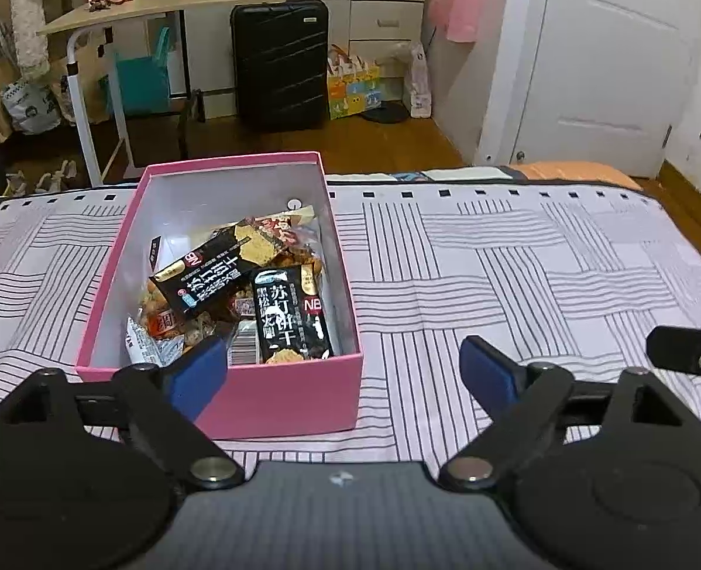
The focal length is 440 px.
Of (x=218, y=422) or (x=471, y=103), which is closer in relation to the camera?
(x=218, y=422)

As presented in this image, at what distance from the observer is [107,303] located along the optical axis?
31.4cm

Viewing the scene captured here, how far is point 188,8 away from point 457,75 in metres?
1.063

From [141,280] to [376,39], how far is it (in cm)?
163.2

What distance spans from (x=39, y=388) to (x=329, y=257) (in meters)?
0.336

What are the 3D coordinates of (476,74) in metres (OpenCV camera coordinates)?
(0.437, -0.713, 1.330)

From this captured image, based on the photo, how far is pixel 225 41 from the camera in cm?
144.5

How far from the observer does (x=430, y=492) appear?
60 millimetres

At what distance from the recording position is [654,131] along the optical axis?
4.649 feet

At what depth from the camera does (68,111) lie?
1.223 meters

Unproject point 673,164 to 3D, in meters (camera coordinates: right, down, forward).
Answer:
(1.429, -0.484, 1.478)

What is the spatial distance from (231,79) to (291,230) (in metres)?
1.414

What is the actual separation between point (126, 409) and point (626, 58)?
1735 millimetres

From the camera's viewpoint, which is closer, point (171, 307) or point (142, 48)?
point (171, 307)

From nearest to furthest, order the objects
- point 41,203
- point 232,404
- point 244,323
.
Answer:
point 232,404 → point 244,323 → point 41,203

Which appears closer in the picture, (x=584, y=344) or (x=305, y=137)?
(x=584, y=344)

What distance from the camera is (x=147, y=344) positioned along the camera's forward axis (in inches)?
12.88

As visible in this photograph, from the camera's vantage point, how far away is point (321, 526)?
2.15 inches

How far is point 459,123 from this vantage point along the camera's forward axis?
1.538 metres

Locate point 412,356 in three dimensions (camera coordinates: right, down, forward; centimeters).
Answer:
(5.7, 6.6, 39.9)

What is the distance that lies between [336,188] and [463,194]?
0.589 feet

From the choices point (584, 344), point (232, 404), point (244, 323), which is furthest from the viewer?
point (584, 344)

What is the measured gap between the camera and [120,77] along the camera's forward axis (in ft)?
3.862
